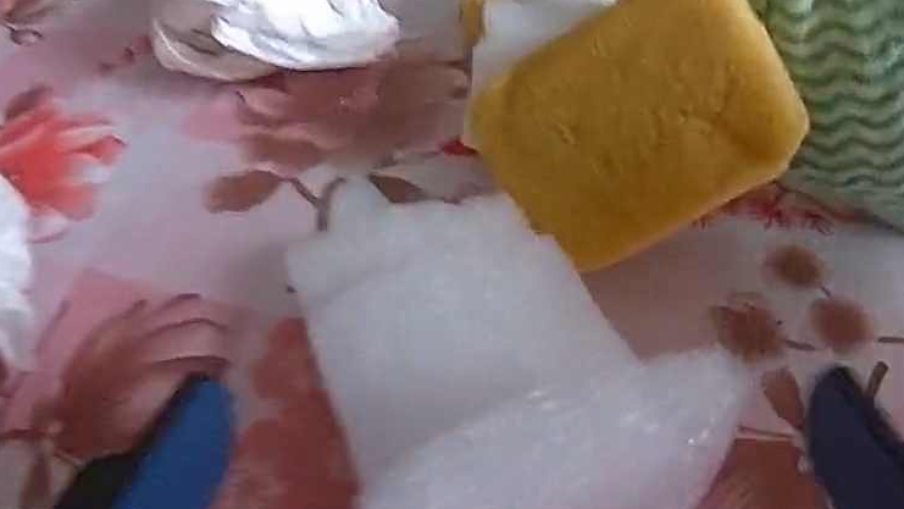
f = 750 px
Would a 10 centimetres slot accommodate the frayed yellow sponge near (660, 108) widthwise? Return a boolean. true
